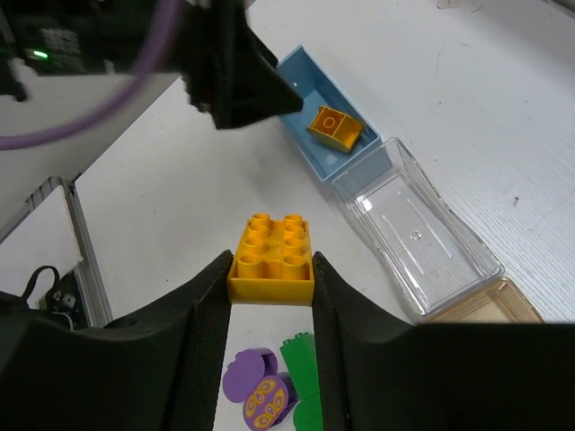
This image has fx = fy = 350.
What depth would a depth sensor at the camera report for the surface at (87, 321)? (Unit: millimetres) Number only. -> 565
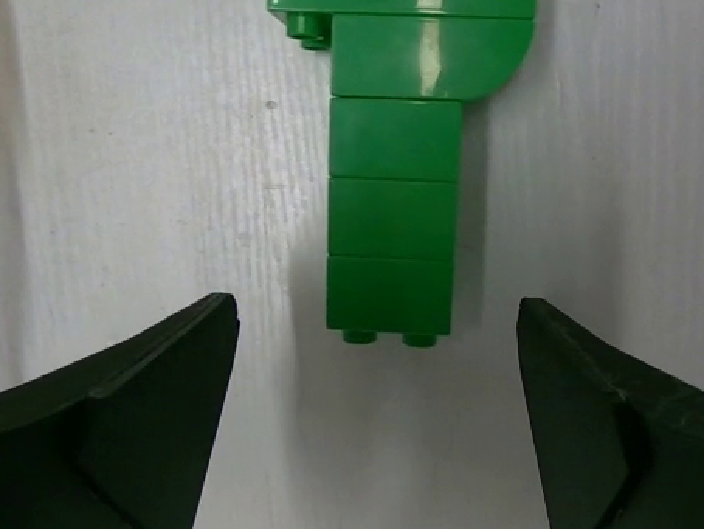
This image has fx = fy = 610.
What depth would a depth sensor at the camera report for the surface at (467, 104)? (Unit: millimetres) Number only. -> 171
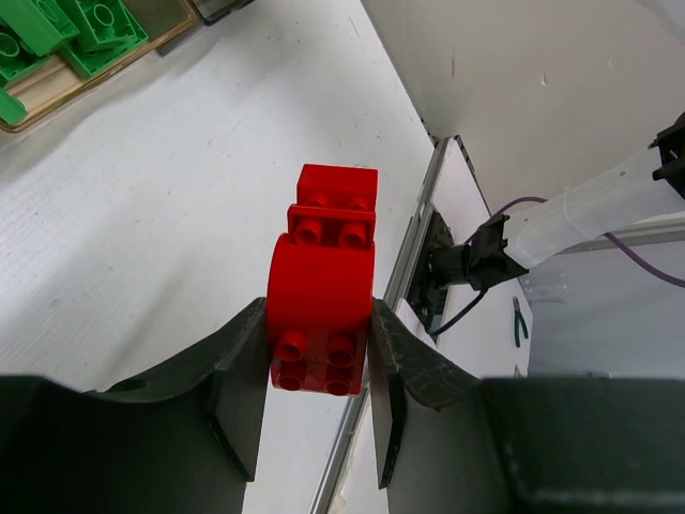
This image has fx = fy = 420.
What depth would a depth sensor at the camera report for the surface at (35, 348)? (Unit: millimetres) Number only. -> 252
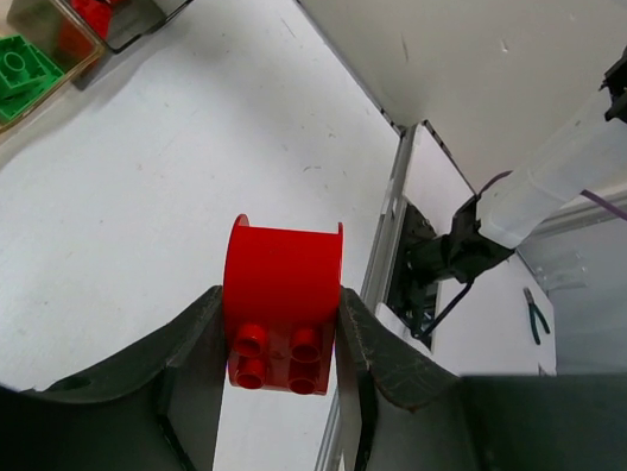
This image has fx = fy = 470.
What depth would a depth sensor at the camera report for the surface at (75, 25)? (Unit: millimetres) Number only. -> 330
